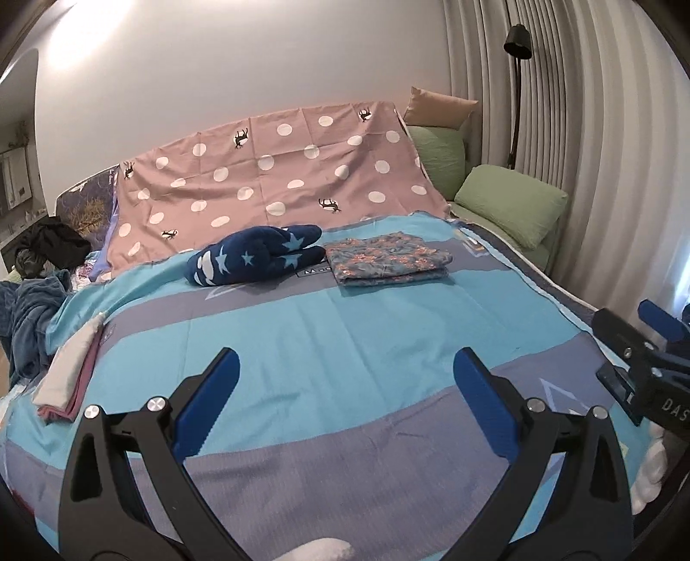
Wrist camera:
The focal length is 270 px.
farther from camera: the point at column 264, row 270 than the point at column 429, row 146? Yes or no?
Answer:
No.
Compute the depth of the point at column 177, row 180 in camera coordinates. Use a full sentence.
Answer:
The image puts the point at column 177, row 180 at a depth of 93.3cm.
Which one is closer to the lens, the point at column 277, row 332 or the point at column 372, row 99, in this image? Use a full sentence.
Answer:
From the camera's viewpoint, the closer of the point at column 277, row 332 and the point at column 372, row 99 is the point at column 277, row 332.
Tell me the distance between the camera and the point at column 446, row 131. Use a full sentence.
Answer:
Measured from the camera, the point at column 446, row 131 is 121.2cm away.
Estimate depth: the point at column 330, row 480. Use a full sentence.
Answer:
From the viewpoint of this photo, the point at column 330, row 480 is 18.3cm away.
Give the 3D distance separating the point at column 277, row 332 and the point at column 372, row 99. Use a full sentence.
Answer:
A straight line from the point at column 277, row 332 to the point at column 372, row 99 would be 131.9cm long.
